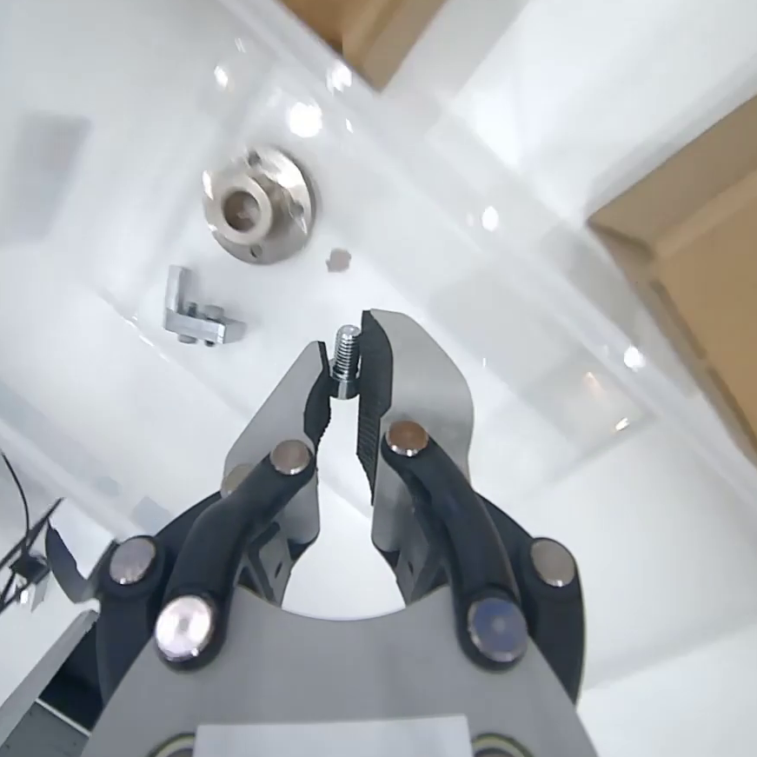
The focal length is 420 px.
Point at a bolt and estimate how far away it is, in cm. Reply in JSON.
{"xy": [344, 379], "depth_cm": 11.8}
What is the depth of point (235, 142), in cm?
20.6
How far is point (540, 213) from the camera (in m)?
0.189
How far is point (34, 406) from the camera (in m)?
0.307
